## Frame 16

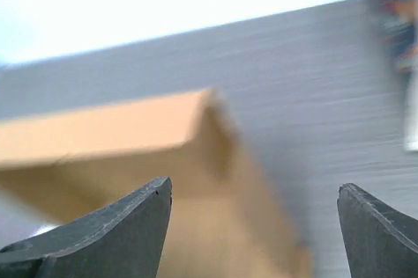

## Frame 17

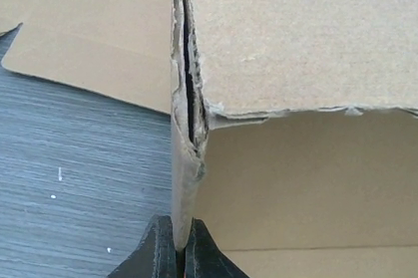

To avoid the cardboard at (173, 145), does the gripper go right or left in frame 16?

right

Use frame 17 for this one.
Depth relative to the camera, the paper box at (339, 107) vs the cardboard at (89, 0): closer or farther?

closer

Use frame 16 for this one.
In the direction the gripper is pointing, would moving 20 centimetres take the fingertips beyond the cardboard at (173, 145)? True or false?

True

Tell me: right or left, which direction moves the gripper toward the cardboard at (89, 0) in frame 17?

left

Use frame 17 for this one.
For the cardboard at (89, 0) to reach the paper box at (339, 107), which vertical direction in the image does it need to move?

down

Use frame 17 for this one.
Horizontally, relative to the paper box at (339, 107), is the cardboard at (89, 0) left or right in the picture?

left

